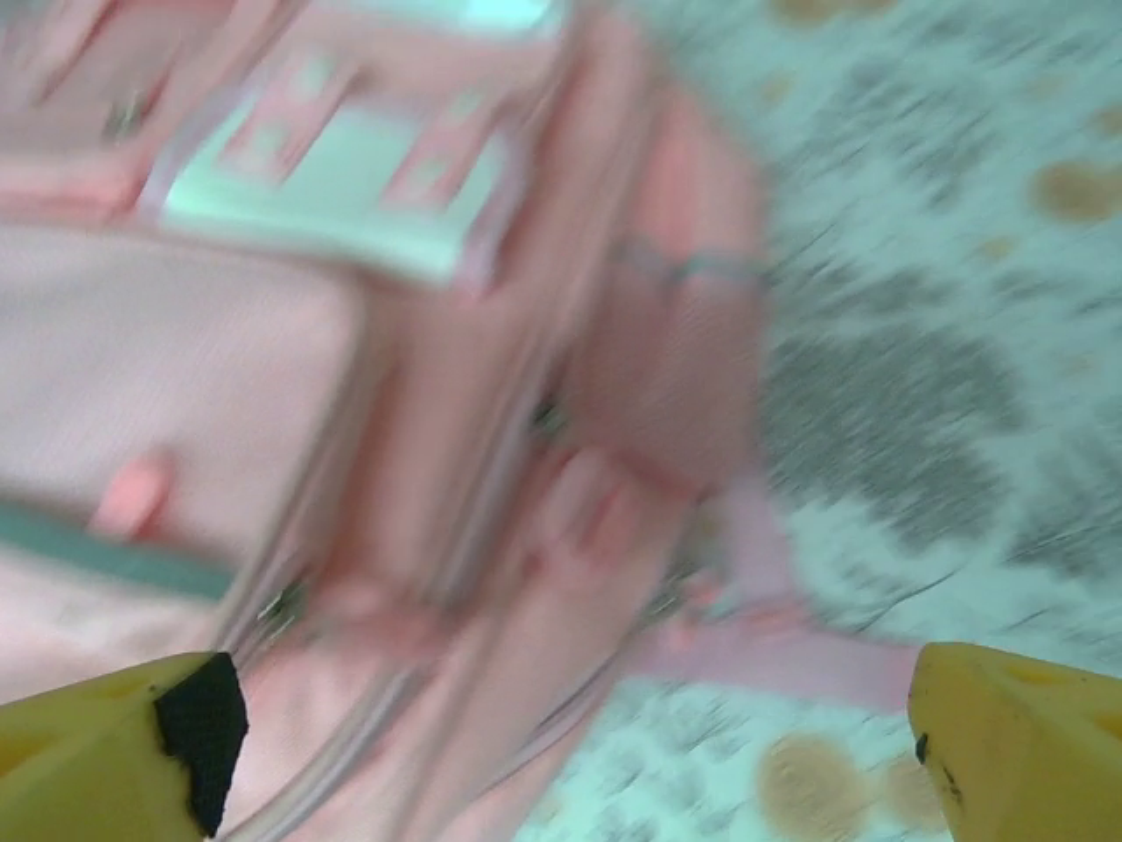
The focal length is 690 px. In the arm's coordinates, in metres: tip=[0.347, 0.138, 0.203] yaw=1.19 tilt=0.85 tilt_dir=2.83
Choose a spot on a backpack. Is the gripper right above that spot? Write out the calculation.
Backpack: at (351, 402)
Where the gripper would land: (613, 703)
Offset right in the image ≈ -0.061 m
Offset up in the image ≈ 0.071 m
Image right, in the arm's axes = (cos(yaw), sin(yaw)) = (cos(1.19), sin(1.19)) = (0.372, 0.928)
Image up, in the arm's axes = (-sin(yaw), cos(yaw)) = (-0.928, 0.372)
Move = offset right × image right + offset up × image up = -0.061 × (0.372, 0.928) + 0.071 × (-0.928, 0.372) = (-0.089, -0.030) m
New position = tip + move = (0.347, 0.138) + (-0.089, -0.030) = (0.258, 0.108) m
Distance to move = √((-0.089)² + (-0.030)²) = 0.094 m
Lined up (within 0.02 m)? 0.094 ≥ 0.02, so no
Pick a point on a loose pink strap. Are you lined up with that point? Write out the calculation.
Loose pink strap: at (824, 660)
Where the gripper would land: (613, 703)
Offset right in the image ≈ 0.083 m
Offset up in the image ≈ 0.013 m
Image right, in the arm's axes = (cos(yaw), sin(yaw)) = (cos(1.19), sin(1.19)) = (0.372, 0.928)
Image up, in the arm's axes = (-sin(yaw), cos(yaw)) = (-0.928, 0.372)
Move = offset right × image right + offset up × image up = 0.083 × (0.372, 0.928) + 0.013 × (-0.928, 0.372) = (0.019, 0.082) m
New position = tip + move = (0.347, 0.138) + (0.019, 0.082) = (0.366, 0.220) m
Distance to move = √(0.019² + 0.082²) = 0.084 m
Lined up (within 0.02 m)? 0.084 ≥ 0.02, so no
